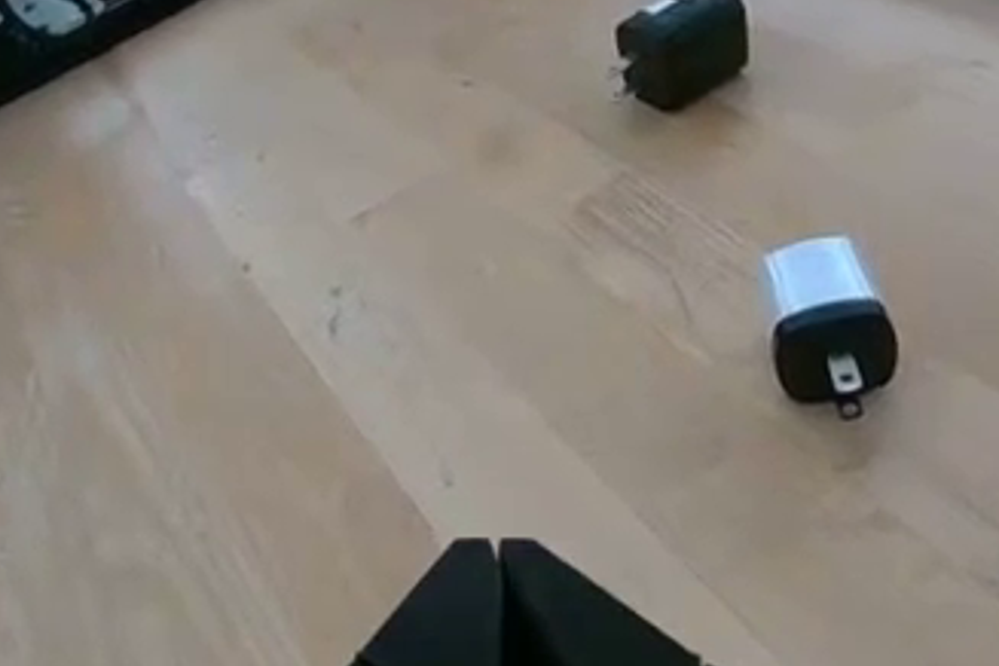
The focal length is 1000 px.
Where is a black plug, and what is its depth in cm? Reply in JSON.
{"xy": [679, 38], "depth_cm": 36.6}
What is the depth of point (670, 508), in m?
0.261
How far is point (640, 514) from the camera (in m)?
0.263
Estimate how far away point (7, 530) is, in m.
0.339
